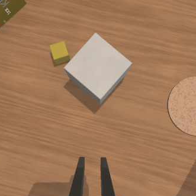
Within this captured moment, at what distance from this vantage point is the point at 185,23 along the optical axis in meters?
0.324

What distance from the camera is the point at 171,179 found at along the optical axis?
29.0 cm

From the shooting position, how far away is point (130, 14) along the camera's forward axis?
1.068ft

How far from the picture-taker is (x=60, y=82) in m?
0.310

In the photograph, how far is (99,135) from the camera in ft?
0.979

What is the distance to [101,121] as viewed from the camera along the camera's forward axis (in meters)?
0.302

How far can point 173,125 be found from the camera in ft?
0.989

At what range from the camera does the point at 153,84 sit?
31.0 cm

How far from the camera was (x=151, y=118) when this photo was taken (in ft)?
0.993
